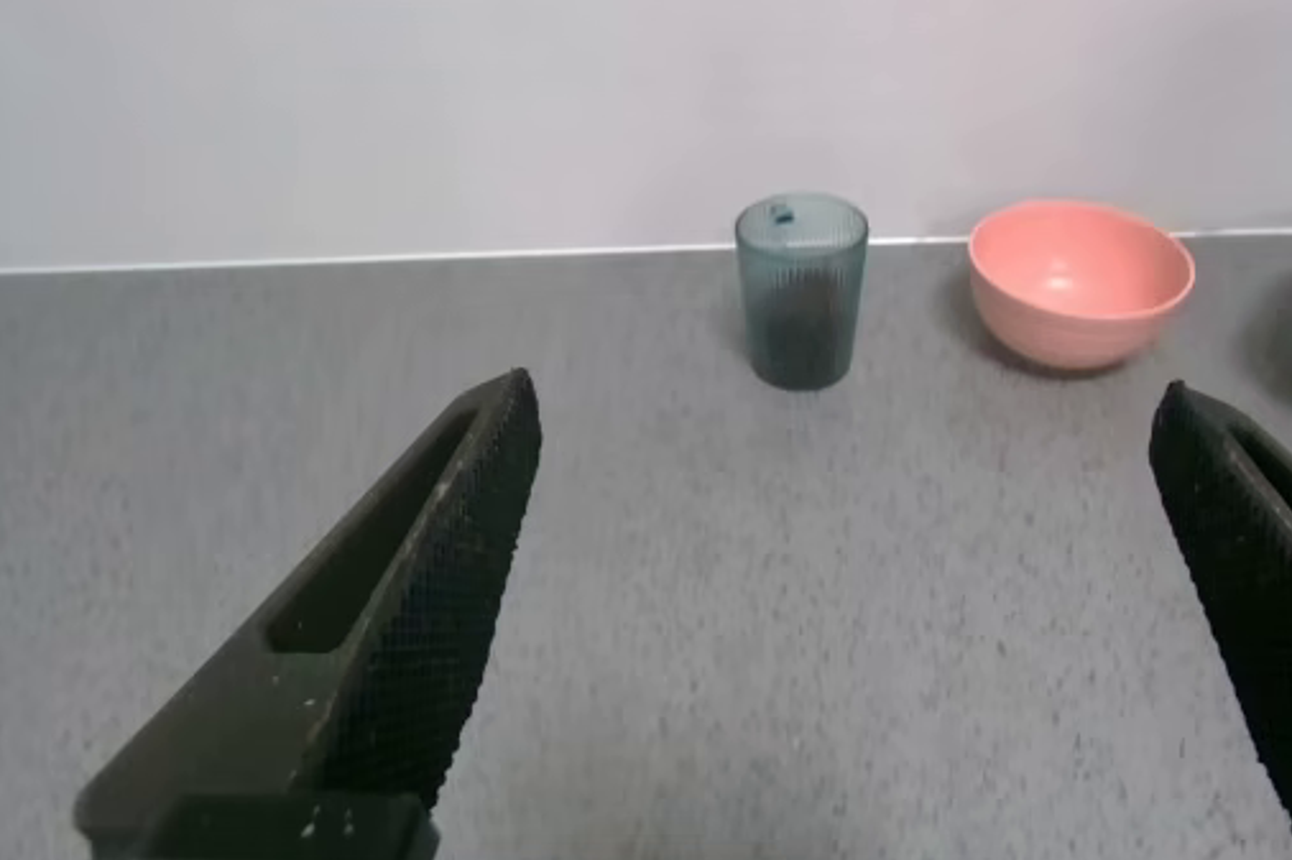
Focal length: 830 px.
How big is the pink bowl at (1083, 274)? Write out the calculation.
Real span ~ 14.1 cm
Opposite edges: (974, 285), (1191, 285)
Apparent span = 1191 - 974 = 217 px
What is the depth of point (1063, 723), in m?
0.39
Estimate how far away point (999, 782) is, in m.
0.37
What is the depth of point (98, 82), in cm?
61.7
